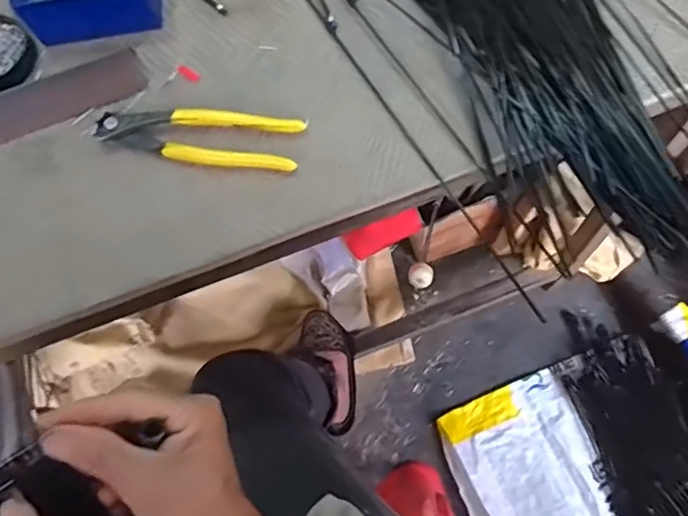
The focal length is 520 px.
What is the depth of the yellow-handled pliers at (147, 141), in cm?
41.2
